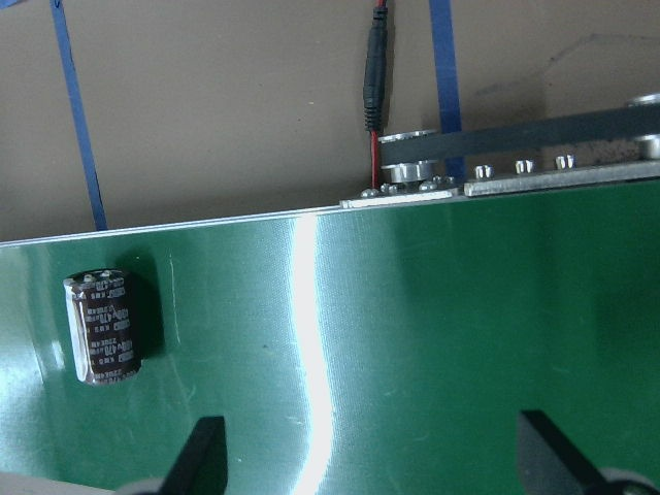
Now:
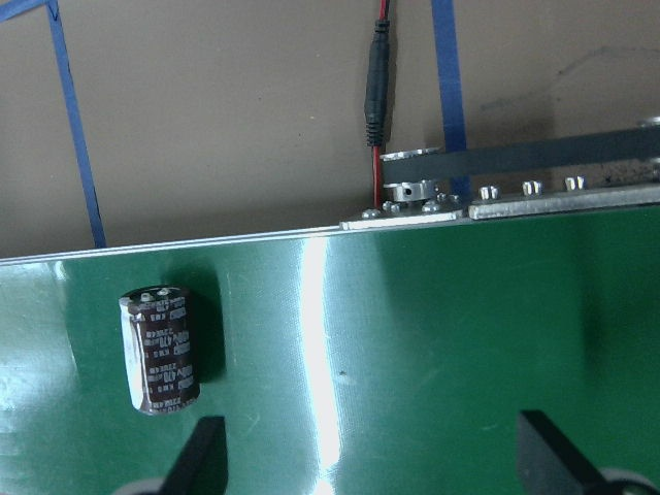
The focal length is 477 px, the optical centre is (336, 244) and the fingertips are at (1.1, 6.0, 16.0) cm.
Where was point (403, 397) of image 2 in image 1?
[400, 381]
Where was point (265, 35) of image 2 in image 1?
[266, 22]
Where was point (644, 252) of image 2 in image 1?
[630, 227]
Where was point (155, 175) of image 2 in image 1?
[156, 160]
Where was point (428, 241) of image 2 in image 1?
[424, 218]
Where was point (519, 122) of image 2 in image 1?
[512, 106]
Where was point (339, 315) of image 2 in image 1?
[337, 292]
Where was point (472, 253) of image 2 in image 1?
[467, 229]
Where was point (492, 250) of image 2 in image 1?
[486, 226]
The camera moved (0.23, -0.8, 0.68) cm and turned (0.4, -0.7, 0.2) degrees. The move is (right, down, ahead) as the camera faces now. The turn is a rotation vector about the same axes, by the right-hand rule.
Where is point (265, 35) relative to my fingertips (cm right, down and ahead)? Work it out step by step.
In image 1: (266, 22)
Lens distortion: small
Without the rotation = (266, 22) rotated by (-0.4, 0.7, -0.2) degrees = (271, 27)
Shift in y = 27 - 35 = -8 px, too small to triangulate
Depth ~ 25.7 cm
Right of the camera = (x - centre x) * depth / focal length = (265 - 336) * 25.7 / 477 = -3.8 cm
Down from the camera = (y - centre y) * depth / focal length = (35 - 244) * 25.7 / 477 = -11.3 cm
From the fingertips = (right, down, depth) - fingertips = (-3.8, -11.3, 25.7) - (1.1, 6.0, 16.0) = (-4.9, -17.3, 9.7) cm
Would the fingertips close on that exact spot? no
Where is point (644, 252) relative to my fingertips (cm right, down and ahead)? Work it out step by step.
In image 1: (630, 227)
Lens distortion: small
Without the rotation = (630, 227) rotated by (-0.4, 0.7, -0.2) degrees = (638, 229)
Shift in y = 229 - 252 = -23 px
Pixels from centre = 229 - 244 = -15 px
Depth = (focal length * move down - pixels from centre * move ahead) / shift = (477 * (-0.8) - (-15) * 0.68) / (-23) = (-381.6 - (-10.2)) / (-23) = -371.4 / (-23) = 16.1 cm
Right of the camera = (x - centre x) * depth / focal length = (644 - 336) * 16.1 / 477 = 10.4 cm
Down from the camera = (y - centre y) * depth / focal length = (252 - 244) * 16.1 / 477 = 0.3 cm
From the fingertips = (right, down, depth) - fingertips = (10.4, 0.3, 16.1) - (1.1, 6.0, 16.0) = (9.3, -5.7, 0.1) cm
Would the fingertips close on that exact spot? no
